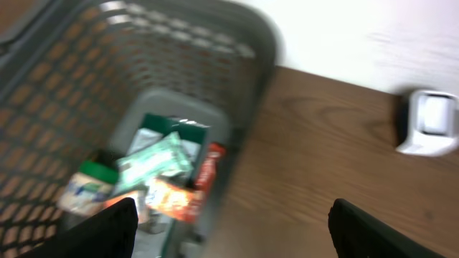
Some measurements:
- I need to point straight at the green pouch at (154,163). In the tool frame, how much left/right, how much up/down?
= left by 14.4 cm, down by 17.7 cm
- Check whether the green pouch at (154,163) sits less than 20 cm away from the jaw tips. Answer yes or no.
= no
